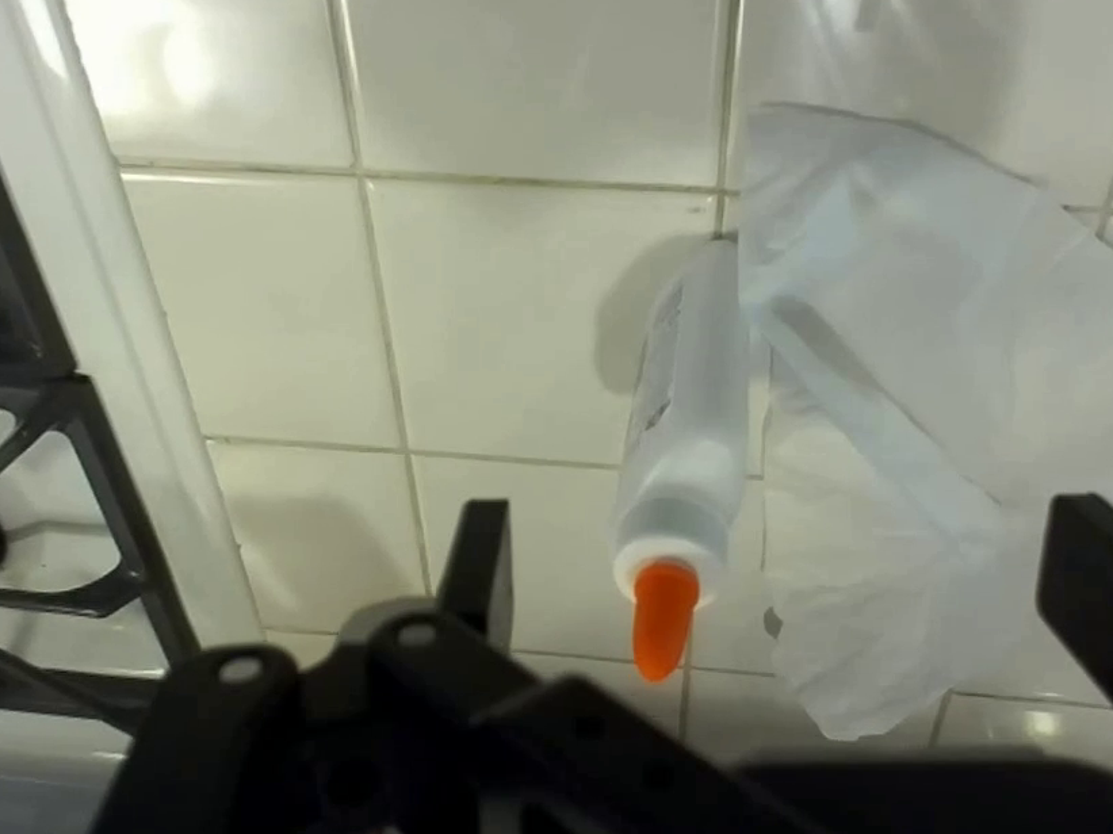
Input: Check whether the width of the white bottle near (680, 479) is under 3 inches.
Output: yes
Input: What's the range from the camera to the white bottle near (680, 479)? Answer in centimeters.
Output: 23 centimeters
